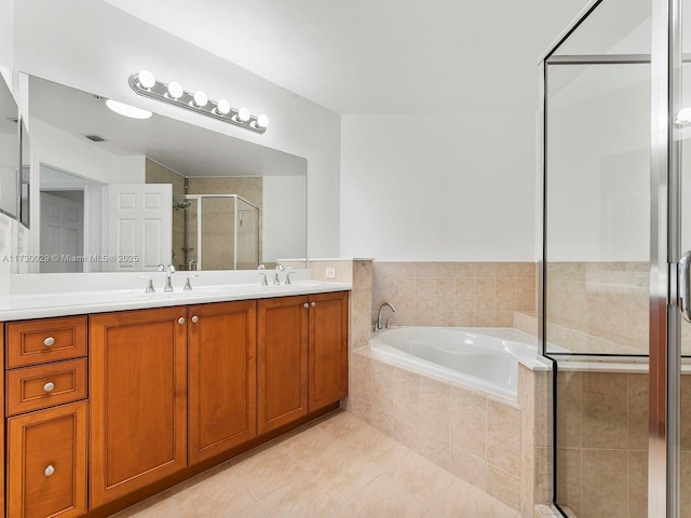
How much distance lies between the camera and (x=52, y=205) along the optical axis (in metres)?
1.52

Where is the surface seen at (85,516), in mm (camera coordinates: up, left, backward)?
(-1010, 1019, -1268)

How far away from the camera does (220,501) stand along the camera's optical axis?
144cm

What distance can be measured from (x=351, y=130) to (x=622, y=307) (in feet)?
8.21

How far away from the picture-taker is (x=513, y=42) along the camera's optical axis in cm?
201

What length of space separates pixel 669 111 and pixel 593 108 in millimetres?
663

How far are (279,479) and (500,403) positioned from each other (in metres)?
1.12

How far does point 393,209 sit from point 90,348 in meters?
2.39

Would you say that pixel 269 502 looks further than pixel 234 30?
No

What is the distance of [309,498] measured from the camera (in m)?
1.47

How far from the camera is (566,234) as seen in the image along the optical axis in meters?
1.47

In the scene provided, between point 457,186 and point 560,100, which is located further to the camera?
point 457,186

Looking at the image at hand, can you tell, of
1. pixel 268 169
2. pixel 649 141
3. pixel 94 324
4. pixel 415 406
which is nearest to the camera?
pixel 649 141

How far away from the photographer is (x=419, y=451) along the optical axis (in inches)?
71.7

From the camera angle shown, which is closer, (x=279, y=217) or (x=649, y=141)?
(x=649, y=141)

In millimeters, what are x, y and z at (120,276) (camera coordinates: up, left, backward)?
(-95, 1200, -1722)

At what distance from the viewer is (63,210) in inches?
60.7

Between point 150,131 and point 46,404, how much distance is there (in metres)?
1.48

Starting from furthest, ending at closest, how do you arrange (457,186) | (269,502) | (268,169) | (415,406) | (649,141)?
1. (457,186)
2. (268,169)
3. (415,406)
4. (269,502)
5. (649,141)

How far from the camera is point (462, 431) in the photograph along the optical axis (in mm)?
1612

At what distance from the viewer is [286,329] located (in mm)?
1916

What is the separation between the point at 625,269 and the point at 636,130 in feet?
1.55

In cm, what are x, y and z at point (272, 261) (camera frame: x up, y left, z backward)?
(-2, 56, -248)
